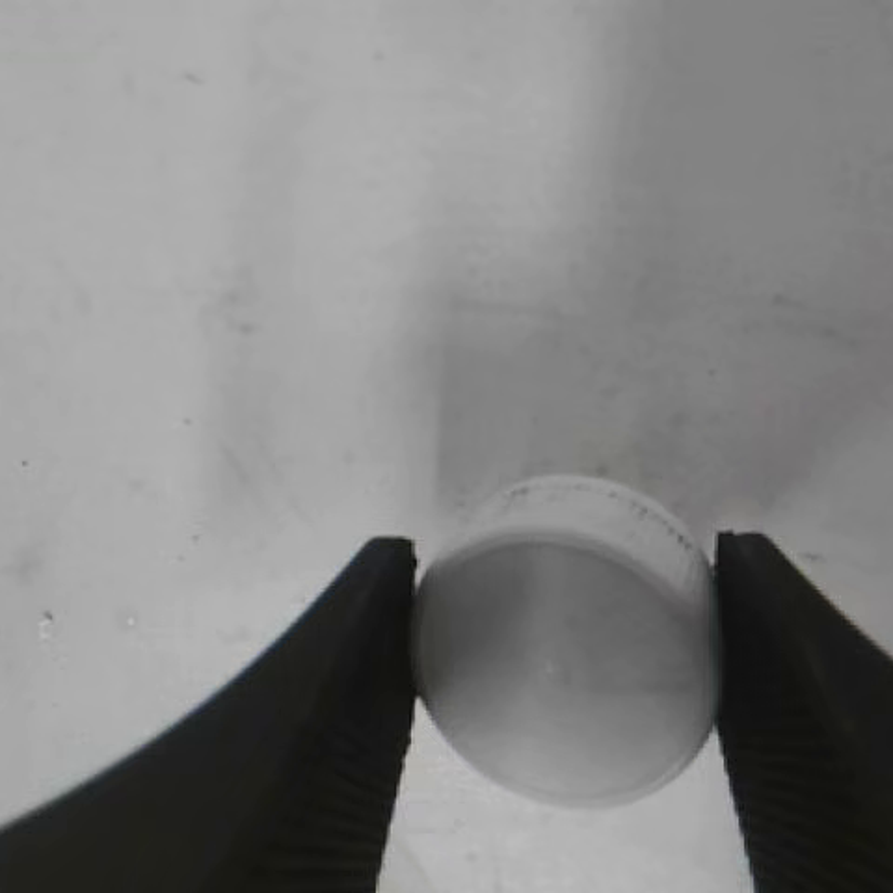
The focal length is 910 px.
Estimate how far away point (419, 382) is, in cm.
14.0
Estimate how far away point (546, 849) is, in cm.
15.6
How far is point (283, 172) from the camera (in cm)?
13.5
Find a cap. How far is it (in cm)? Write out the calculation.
Location: (566, 639)
Endpoints: (565, 475), (565, 806)
Apparent span = 806 − 475 = 331 px
Actual span ≈ 4.2 cm
Depth = focal length × actual span ÷ apparent span = 910 × 4.2 ÷ 331 = 11.5 cm
